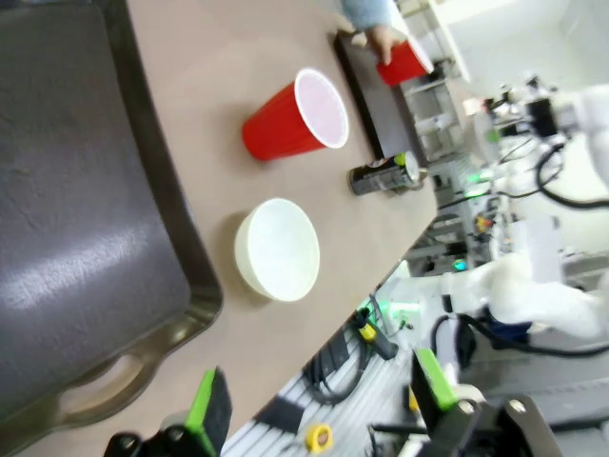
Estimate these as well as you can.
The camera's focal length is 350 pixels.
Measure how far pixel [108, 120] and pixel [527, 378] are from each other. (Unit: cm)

It comes to 397.1 centimeters.

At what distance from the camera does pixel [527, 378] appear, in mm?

2870 millimeters.

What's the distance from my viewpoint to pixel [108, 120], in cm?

Around 27.3 centimeters.

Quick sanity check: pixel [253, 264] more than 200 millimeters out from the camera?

yes

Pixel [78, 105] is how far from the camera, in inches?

9.8 inches from the camera.

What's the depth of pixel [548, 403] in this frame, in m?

Somewhere near 2.465 meters.

